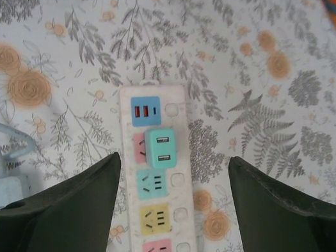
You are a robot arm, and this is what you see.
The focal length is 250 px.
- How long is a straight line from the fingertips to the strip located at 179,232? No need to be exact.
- approx. 18cm
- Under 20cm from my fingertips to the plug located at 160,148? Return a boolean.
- true
